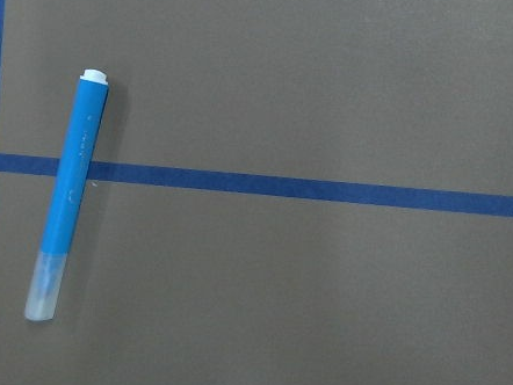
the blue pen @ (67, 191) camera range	0.279 m
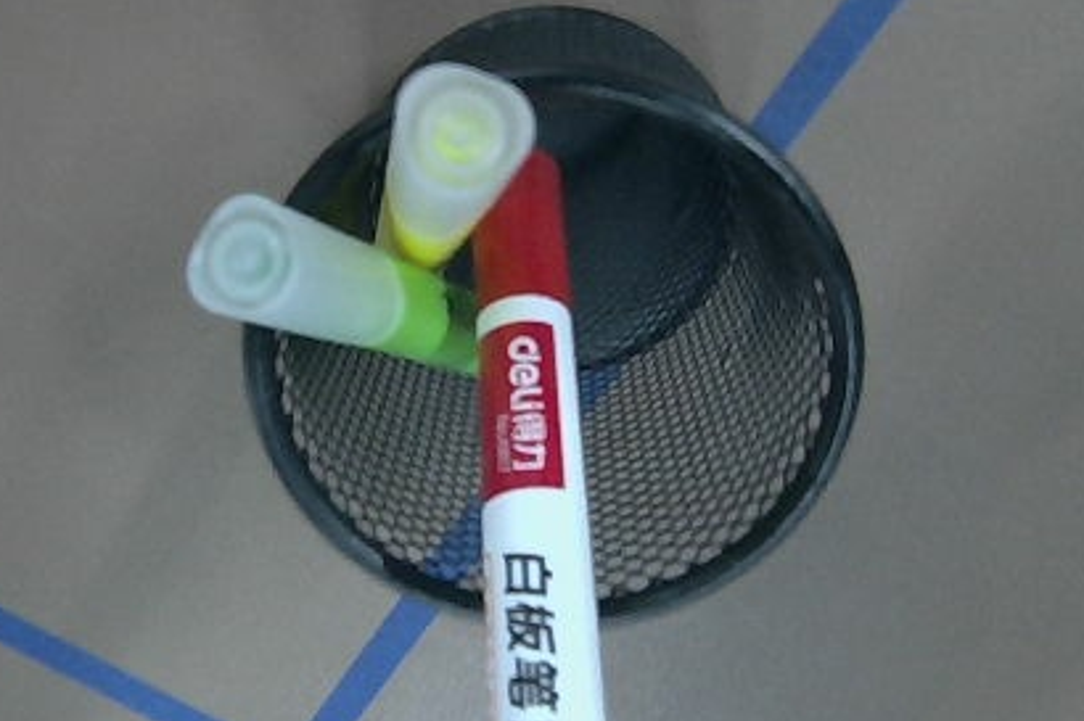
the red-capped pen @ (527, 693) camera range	0.149 m
